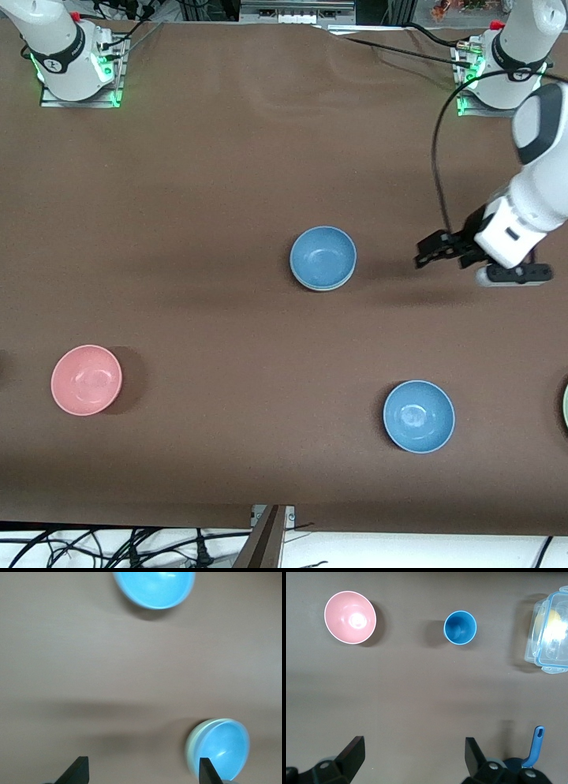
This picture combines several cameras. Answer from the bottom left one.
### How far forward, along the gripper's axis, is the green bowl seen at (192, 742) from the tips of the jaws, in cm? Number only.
21.6

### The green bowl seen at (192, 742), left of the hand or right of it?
right

